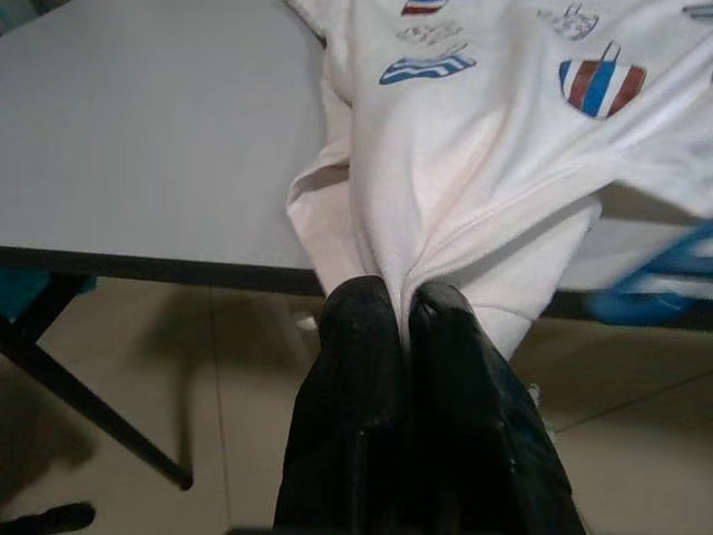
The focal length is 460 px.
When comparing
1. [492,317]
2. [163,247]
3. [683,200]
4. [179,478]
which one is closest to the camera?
[492,317]

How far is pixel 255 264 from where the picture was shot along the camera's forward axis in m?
0.168

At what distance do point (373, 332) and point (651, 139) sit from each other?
14.4 cm

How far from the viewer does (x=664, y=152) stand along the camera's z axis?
0.507 feet

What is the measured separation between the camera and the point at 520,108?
0.490 ft

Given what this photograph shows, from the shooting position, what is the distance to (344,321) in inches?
2.92

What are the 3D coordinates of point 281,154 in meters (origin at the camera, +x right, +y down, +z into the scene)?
(-0.037, -0.056, 0.219)

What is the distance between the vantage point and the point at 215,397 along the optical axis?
1001 mm

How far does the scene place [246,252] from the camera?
0.175 m

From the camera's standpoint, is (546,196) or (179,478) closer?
(546,196)

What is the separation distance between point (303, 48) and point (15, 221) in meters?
0.212

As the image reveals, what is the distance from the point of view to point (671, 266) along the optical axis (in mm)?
134

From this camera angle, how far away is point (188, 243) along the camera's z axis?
0.621 ft

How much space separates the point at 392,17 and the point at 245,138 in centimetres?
12.8

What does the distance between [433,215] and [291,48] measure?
0.269 m

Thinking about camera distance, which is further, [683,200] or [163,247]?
[163,247]

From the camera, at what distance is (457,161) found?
12.9 cm

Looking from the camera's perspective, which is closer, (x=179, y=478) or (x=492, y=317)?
(x=492, y=317)

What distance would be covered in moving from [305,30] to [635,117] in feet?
0.882

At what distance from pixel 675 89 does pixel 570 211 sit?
8.8 cm

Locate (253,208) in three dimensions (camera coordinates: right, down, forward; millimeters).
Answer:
(-44, -26, 193)

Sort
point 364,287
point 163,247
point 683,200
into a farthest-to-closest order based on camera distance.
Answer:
1. point 163,247
2. point 683,200
3. point 364,287

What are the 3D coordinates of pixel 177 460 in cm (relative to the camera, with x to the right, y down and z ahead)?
(-36.9, 39.4, 92.2)
